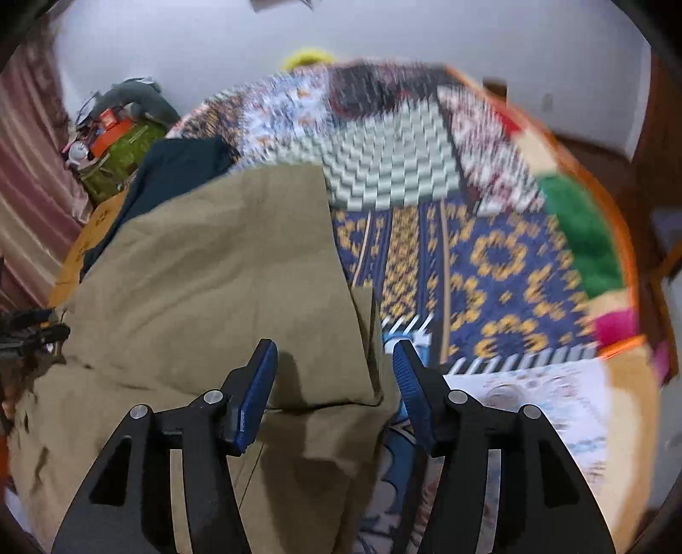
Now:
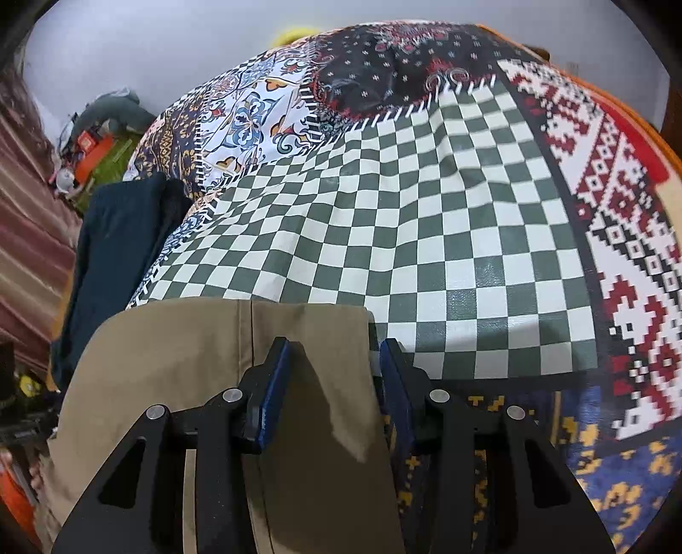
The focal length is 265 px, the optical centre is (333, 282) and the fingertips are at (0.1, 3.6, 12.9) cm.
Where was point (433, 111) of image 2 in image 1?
[396, 115]
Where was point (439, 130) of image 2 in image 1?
[397, 124]
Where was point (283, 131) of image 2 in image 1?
[308, 122]
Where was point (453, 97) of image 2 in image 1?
[407, 109]
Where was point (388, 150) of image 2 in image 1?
[370, 135]
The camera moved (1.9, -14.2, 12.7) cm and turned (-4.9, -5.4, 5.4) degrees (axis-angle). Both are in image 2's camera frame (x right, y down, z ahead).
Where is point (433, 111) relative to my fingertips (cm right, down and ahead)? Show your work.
Match in image 1: (396, 115)
Lens distortion: too large to triangulate
Depth ≈ 15.7 cm
Right of the camera ≈ 7.5 cm
Down from the camera ≈ -12.9 cm
Offset = (right, down, depth) − fingertips = (7.5, -12.9, 15.7) − (0.1, 3.6, 12.9) = (7.4, -16.5, 2.8) cm
Between the fingers? no
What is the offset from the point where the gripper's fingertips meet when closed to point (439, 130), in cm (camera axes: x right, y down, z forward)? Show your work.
Match in image 1: (397, 124)
Lens distortion: too large to triangulate
Depth ≈ 15.1 cm
Right of the camera ≈ 7.4 cm
Down from the camera ≈ -10.6 cm
Offset = (right, down, depth) − fingertips = (7.4, -10.6, 15.1) − (0.1, 3.6, 12.9) = (7.3, -14.2, 2.2) cm
Between the fingers? no
